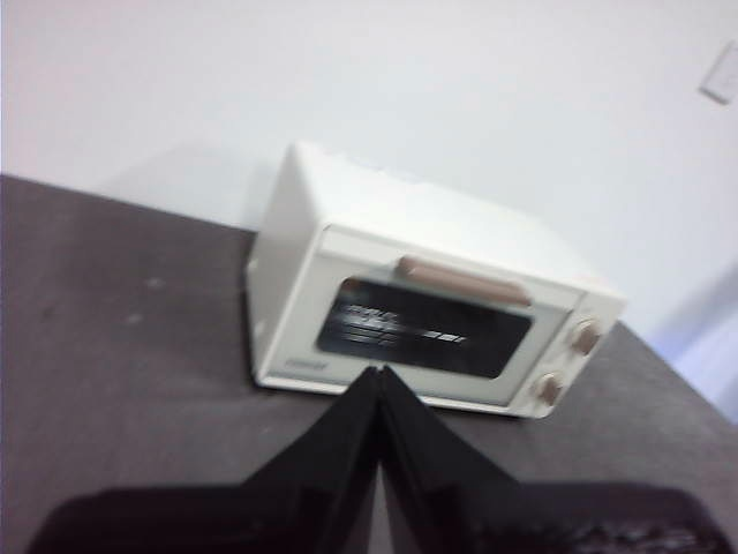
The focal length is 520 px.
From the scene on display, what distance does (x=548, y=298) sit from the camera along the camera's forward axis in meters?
0.529

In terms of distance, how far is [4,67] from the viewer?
604 mm

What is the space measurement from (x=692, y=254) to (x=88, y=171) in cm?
120.3

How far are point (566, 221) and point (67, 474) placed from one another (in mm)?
894

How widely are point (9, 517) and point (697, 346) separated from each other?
1555 millimetres

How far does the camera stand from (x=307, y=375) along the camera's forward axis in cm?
50.5

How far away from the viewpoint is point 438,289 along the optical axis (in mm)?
487

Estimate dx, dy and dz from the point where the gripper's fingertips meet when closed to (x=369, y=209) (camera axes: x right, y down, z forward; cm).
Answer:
(-0.8, -9.2, 35.2)

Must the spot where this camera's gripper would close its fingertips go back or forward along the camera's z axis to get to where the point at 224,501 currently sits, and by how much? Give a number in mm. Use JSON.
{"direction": "back", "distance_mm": 68}

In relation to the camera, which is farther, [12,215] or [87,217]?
[87,217]

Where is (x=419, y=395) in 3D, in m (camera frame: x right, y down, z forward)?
(0.045, 0.127, 0.564)

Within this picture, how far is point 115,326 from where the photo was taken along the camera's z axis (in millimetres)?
516

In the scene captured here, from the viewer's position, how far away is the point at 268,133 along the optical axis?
2.419 feet

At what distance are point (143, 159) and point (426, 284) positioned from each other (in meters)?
0.470

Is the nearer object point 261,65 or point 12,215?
point 12,215

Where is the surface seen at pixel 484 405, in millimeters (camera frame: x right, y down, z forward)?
(123, 147, 602)

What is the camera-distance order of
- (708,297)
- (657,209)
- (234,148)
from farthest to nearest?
(708,297) > (657,209) > (234,148)

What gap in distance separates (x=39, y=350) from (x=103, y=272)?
0.140 meters

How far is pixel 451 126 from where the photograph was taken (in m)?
0.818

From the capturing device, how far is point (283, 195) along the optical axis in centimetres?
54.5

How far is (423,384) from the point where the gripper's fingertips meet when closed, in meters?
0.445

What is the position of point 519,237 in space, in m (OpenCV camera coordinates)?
(0.161, -0.046, 0.595)

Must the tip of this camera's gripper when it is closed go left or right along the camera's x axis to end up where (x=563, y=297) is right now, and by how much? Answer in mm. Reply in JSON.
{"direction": "right", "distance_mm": 188}

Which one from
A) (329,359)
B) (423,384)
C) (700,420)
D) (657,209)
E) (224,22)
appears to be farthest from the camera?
(657,209)

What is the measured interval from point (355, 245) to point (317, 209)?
43 millimetres

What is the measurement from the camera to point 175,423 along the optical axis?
1.465 feet

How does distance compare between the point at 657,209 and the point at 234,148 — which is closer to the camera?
the point at 234,148
